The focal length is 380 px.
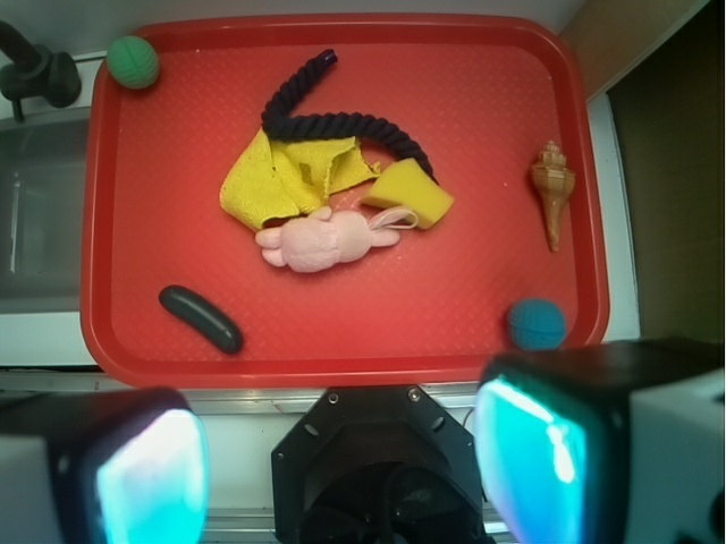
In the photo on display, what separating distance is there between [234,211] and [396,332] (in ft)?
0.498

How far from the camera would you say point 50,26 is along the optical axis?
0.275 metres

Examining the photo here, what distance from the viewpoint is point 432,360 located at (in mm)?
284

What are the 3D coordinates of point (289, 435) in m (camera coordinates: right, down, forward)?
(-0.039, 0.113, 0.263)

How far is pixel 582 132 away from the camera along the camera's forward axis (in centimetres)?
28.8

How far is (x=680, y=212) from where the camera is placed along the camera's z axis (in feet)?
0.833

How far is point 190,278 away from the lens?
0.290 meters

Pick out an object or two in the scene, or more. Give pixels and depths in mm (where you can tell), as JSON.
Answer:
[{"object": "yellow cloth", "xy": [277, 181], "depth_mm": 277}, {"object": "seashell", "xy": [554, 186], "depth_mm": 279}, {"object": "blue ball", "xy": [534, 323], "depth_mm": 259}, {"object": "yellow sponge", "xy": [410, 193], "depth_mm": 267}, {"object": "dark teal capsule", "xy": [202, 319], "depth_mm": 272}, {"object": "navy rope", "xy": [340, 122]}]

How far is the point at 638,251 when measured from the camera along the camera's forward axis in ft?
0.977

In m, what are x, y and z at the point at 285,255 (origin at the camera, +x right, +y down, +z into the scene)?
(-0.041, -0.015, 0.260)

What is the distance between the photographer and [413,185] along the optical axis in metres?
0.268

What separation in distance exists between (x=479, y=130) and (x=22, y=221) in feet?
1.277

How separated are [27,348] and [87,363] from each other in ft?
0.183

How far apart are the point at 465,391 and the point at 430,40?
11.50 inches

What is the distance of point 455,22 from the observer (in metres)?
0.297
